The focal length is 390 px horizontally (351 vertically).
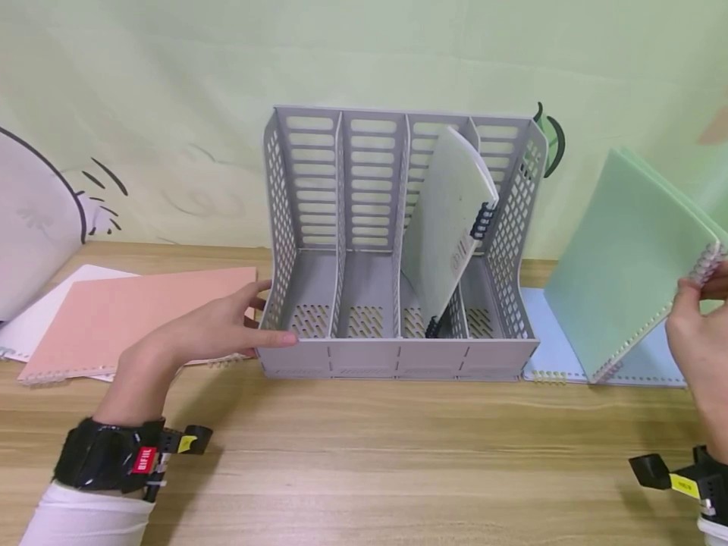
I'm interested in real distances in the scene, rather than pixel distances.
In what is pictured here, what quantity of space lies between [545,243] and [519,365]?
0.266 meters

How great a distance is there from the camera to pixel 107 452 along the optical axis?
1.108 ft

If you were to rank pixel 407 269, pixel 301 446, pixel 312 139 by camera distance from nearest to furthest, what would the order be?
pixel 301 446 → pixel 312 139 → pixel 407 269

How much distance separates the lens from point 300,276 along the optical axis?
642 millimetres

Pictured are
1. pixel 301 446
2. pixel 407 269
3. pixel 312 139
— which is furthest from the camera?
pixel 407 269

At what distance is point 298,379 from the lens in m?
0.507

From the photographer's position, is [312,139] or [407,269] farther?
[407,269]

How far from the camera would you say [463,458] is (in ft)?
1.411

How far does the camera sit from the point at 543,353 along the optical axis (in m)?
0.525

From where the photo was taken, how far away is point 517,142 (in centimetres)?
51.2

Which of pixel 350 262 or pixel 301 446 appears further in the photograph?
pixel 350 262

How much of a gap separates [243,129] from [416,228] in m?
0.279

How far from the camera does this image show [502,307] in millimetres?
568

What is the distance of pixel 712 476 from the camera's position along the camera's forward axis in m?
0.291

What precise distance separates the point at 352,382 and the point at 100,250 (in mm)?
502

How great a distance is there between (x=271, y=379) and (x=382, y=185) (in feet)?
1.082

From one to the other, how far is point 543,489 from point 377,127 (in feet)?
1.662

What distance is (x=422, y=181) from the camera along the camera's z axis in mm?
558

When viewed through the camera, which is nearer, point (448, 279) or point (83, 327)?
point (448, 279)

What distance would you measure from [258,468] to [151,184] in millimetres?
450

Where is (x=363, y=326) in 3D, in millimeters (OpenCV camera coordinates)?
(0, 86, 565)

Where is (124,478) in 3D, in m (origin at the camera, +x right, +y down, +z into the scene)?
(-0.193, 0.185, 0.334)

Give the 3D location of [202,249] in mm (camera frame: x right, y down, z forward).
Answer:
(-272, -44, 691)
